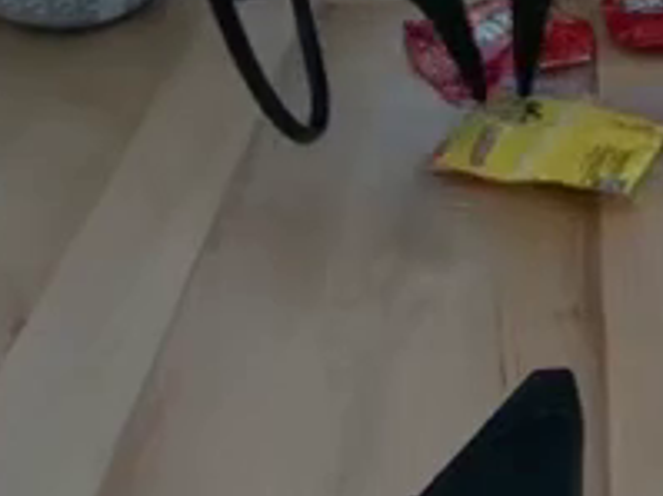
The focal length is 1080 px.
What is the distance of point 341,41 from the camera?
1.613 ft

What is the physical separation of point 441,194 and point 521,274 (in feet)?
0.176

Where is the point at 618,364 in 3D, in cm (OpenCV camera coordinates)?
(8.7, 3.6, 32.0)

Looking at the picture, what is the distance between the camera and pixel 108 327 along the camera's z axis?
35.6cm

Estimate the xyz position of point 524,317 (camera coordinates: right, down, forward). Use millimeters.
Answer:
(62, 22, 341)

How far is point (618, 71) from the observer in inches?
17.87

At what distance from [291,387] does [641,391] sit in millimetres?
104

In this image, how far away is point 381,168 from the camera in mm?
413

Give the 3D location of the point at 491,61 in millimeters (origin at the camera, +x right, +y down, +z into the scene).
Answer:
(66, -76, 437)

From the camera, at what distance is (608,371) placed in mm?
318

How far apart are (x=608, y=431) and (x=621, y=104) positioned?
17.8 centimetres

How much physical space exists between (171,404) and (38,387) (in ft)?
0.137

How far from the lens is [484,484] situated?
77mm

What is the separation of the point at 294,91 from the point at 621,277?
17.5cm

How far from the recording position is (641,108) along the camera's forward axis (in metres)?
0.429

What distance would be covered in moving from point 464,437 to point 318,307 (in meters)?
0.072

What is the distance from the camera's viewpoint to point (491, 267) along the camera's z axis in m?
0.361

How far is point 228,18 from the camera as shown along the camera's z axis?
1.210 feet
